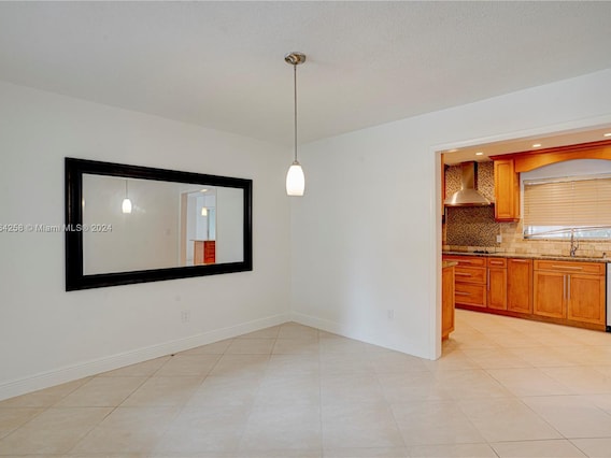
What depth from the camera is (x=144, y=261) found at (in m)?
3.56

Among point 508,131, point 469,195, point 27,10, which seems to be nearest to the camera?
point 27,10

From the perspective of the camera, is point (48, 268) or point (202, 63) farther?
point (48, 268)

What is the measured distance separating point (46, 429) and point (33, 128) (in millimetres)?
2365

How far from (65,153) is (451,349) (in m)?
4.36

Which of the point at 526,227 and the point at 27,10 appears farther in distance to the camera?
the point at 526,227

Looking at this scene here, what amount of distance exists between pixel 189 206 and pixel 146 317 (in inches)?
50.5

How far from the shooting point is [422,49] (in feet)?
7.23

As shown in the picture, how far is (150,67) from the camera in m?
2.52

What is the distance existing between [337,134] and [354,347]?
2.64m

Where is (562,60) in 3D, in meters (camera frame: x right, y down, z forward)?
(1.83, -1.20, 2.31)

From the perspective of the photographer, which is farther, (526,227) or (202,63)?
(526,227)

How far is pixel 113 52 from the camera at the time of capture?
2.31 metres

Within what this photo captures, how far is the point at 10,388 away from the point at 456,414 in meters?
3.53

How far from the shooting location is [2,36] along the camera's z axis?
2.13m

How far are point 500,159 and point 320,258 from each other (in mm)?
3419

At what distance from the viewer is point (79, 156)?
10.3ft

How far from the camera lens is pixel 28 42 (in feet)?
7.22

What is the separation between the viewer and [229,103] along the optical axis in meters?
3.24

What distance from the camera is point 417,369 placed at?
10.5ft

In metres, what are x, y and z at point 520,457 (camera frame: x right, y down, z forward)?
(1.28, 1.36, 1.93)

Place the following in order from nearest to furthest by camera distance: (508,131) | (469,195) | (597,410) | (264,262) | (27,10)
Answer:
1. (27,10)
2. (597,410)
3. (508,131)
4. (264,262)
5. (469,195)

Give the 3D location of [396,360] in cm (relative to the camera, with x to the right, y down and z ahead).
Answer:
(95, 137, 344)
